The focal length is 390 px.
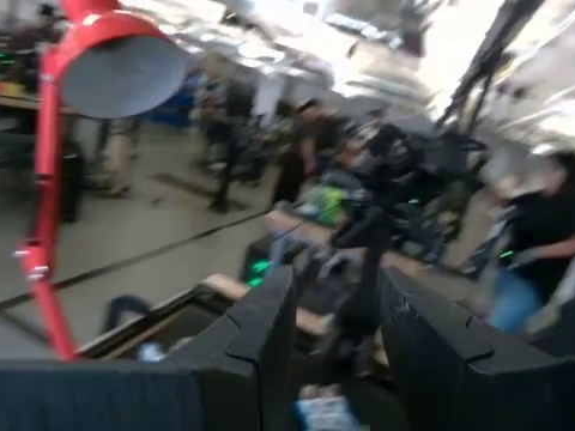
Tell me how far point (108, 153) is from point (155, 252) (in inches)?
75.07

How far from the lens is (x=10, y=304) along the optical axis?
209.4cm

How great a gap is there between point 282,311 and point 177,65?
0.386 metres

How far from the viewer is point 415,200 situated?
55.3 cm

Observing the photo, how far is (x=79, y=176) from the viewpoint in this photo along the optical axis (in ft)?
10.846

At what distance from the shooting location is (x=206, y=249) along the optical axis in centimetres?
358.0

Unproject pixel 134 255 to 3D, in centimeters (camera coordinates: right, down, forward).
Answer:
(-118.5, 31.3, 306.2)

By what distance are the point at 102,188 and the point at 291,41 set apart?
9.656 feet

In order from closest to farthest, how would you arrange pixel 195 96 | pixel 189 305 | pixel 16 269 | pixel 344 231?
pixel 344 231, pixel 189 305, pixel 16 269, pixel 195 96

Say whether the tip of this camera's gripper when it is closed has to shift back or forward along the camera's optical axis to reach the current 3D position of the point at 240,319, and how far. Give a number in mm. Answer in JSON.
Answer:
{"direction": "back", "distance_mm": 37}

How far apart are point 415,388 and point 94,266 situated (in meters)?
3.002

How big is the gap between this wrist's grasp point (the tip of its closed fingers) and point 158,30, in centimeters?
33.9

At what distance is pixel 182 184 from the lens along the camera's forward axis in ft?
17.713

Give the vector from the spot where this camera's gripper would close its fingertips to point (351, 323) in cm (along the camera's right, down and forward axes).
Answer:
(11.9, 20.7, 69.5)

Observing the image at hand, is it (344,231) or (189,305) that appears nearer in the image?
(344,231)

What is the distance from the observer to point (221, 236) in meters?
4.030

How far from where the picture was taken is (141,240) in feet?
11.095

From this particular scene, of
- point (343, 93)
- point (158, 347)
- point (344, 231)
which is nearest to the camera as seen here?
point (344, 231)

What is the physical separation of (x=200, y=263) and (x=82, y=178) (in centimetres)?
123.4

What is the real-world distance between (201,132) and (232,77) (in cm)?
91.2

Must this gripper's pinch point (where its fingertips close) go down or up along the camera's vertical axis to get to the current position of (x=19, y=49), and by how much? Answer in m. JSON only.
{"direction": "up", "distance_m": 1.477}

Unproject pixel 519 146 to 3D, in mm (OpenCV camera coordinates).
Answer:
(2666, -793, 4319)

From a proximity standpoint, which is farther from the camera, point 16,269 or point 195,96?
point 195,96

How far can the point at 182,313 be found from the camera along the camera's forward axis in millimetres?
841

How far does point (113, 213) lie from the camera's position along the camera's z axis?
12.361 feet

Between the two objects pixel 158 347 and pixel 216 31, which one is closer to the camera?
pixel 158 347

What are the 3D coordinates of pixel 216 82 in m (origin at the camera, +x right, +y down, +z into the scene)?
(-0.996, -1.874, 5.495)
